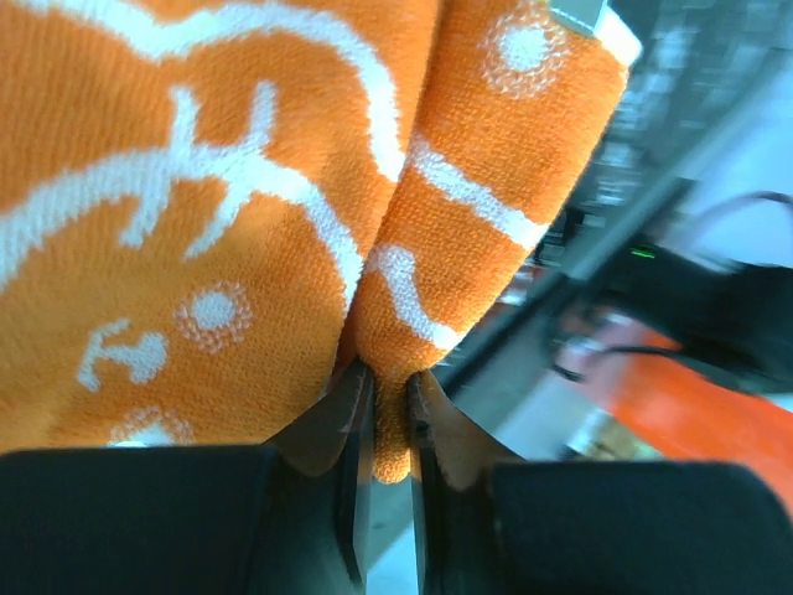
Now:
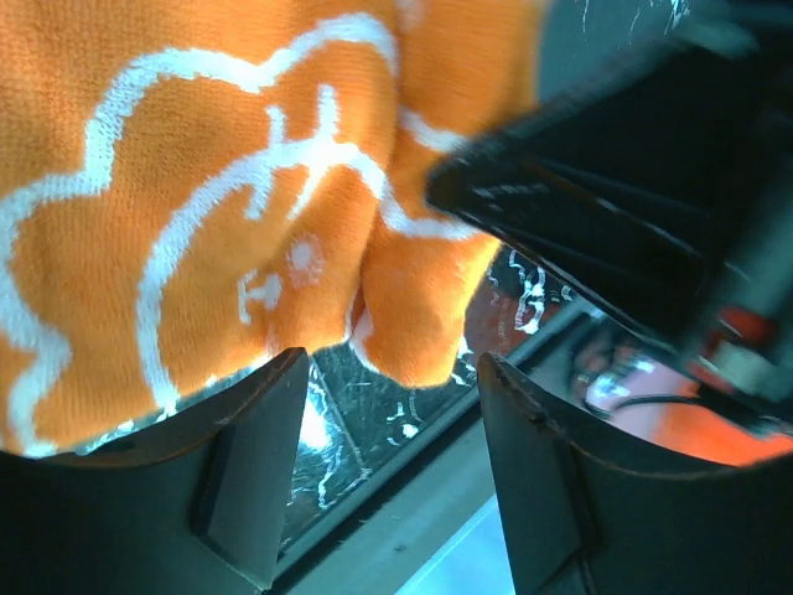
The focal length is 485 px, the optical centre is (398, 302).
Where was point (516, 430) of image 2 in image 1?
on the gripper
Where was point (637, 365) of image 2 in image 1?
[612, 319]
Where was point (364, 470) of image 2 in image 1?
hidden
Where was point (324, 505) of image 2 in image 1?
hidden
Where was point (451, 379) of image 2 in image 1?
hidden
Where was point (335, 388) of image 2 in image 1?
hidden
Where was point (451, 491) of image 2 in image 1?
hidden
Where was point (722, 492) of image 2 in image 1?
on the gripper
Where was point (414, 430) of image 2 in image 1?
hidden
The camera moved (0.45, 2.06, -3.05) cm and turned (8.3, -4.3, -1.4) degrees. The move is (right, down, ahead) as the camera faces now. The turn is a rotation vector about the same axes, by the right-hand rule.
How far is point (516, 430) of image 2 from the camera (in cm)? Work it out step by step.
Match in image 1: it moves with the camera, so can't triangulate
Depth by eye ≈ 10.3 cm
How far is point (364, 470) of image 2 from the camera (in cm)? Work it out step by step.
Match in image 1: hidden, so can't triangulate
Depth by eye ≈ 26.5 cm
